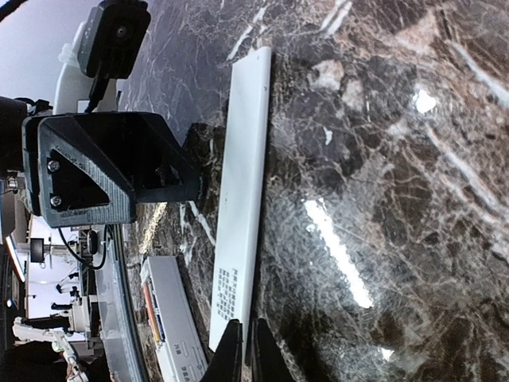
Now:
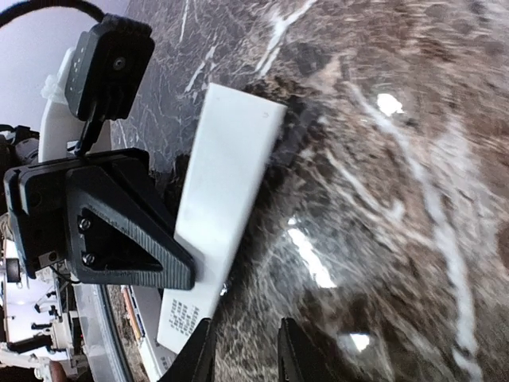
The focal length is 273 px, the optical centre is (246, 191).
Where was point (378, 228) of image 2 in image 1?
[495, 234]
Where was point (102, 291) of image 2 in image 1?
[122, 280]
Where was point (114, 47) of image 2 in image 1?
moved
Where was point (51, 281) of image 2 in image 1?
[74, 262]
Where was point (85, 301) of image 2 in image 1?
[105, 286]
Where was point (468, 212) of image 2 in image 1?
out of view
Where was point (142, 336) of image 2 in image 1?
[162, 340]
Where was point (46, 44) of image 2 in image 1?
[75, 24]
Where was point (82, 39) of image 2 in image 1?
moved
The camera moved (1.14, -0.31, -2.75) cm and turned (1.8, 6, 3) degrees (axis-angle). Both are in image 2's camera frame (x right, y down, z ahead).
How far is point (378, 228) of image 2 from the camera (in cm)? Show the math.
Same point in image 1: (495, 234)
Lens distortion: too large to triangulate
Depth by eye ≈ 7.6 cm
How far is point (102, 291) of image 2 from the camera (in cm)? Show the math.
Same point in image 1: (122, 280)
Lens distortion: too large to triangulate
Depth by eye ≈ 36.7 cm
